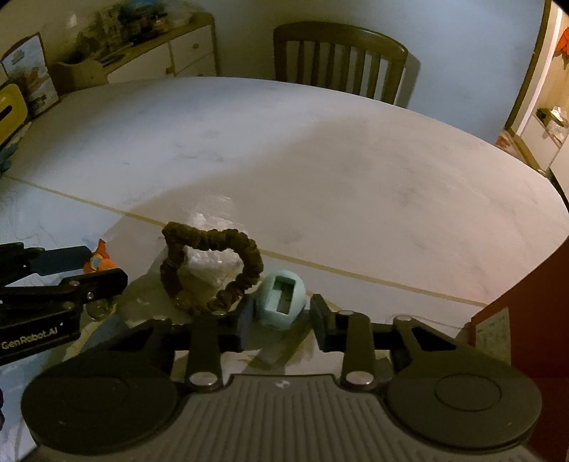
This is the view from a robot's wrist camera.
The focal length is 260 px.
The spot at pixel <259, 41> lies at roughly 814 millimetres from the camera.
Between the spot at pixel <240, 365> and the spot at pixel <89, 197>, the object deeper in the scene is the spot at pixel <89, 197>.
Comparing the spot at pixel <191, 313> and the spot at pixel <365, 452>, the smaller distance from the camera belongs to the spot at pixel <365, 452>.
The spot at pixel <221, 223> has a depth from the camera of 203 millimetres.
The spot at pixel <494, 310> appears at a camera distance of 124 millimetres.
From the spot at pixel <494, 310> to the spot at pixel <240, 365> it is 163 millimetres.
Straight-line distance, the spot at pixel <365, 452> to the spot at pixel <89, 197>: 299 millimetres.
